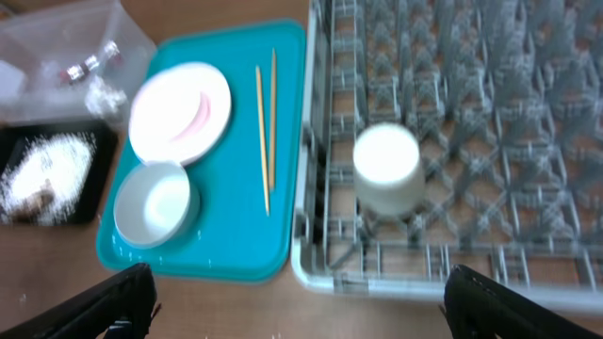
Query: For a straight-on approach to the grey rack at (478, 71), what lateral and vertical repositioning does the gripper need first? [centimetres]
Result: The lateral and vertical move bringing the gripper in line with the grey rack is 22.3 cm to the right and 2.4 cm up.
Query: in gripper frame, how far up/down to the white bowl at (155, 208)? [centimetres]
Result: The TCP, moving up or down in the gripper's own frame to center on the white bowl at (155, 208), needs to go 17.3 cm down.
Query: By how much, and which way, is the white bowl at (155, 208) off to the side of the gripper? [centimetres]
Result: Measured left/right from the fingertips, the white bowl at (155, 208) sits 21.6 cm to the left.
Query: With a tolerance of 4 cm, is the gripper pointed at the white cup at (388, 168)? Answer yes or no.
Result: no
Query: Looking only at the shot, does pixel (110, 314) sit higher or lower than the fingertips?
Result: Pixel (110, 314) is lower in the shot.
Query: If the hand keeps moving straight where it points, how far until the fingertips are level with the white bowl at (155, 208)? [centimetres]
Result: The remaining forward travel before the fingers are even with the white bowl at (155, 208) is 31.6 cm.
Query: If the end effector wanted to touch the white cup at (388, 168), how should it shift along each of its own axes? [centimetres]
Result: In the gripper's own frame, the offset from the fingertips to the white cup at (388, 168) is 7.4 cm to the right, 3.4 cm down and 16.0 cm forward.
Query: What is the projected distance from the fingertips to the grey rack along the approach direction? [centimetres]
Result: In the pointing direction, the distance still to close between the jaws and the grey rack is 32.8 cm.
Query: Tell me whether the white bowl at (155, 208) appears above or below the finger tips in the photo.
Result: In the photo, the white bowl at (155, 208) is above the finger tips.
